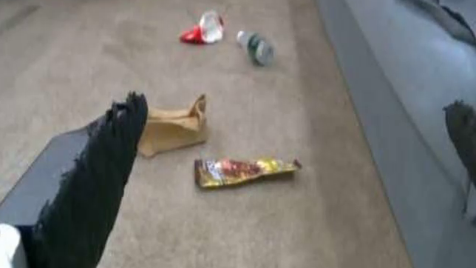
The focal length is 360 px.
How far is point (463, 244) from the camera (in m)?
0.511
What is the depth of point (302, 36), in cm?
134.3
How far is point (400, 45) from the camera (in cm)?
56.6
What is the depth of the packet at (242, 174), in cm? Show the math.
Actual span: about 20.6 cm
Opposite edges: (194, 174), (292, 174)
Span in the image = 292 - 194 = 98 px
Distance = focal length * actual span / span in the image = 360 * 20.6 / 98 = 75.7 cm
